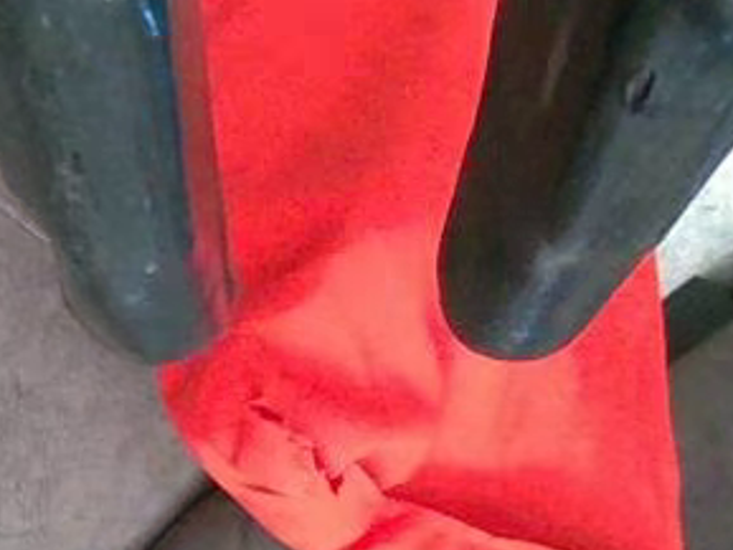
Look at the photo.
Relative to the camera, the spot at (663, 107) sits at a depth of 2.6 inches.
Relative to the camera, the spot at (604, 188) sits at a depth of 2.9 inches.
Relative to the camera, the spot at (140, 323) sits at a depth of 3.3 inches.
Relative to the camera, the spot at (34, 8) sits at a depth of 2.2 inches.
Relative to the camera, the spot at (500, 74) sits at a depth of 3.5 inches.
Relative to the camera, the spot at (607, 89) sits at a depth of 2.6 inches.
